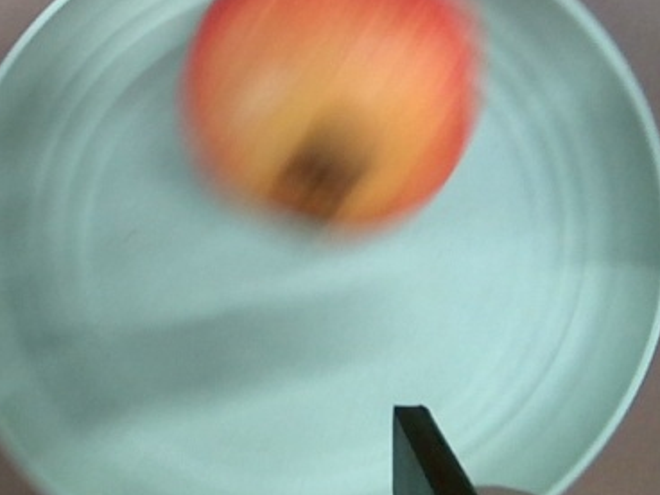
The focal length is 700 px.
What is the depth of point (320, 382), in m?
0.245
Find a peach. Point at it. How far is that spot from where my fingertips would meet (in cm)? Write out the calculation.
Where the fingertips would meet: pixel (188, 420), depth ≈ 16.4 cm
Peach: pixel (330, 70), depth ≈ 15.8 cm
Ahead = object depth - fingertip depth = 15.8 - 16.4 = -0.6 cm
Right of the fingertips ≈ 3.3 cm
Down from the fingertips ≈ -8.2 cm
Distance = √(ahead² + right² + down²) = √((-0.6)² + 3.3² + (-8.2)²) = 8.9 cm
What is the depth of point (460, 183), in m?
0.233
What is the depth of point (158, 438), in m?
0.245
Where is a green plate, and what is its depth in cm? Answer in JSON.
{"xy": [187, 363], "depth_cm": 24.4}
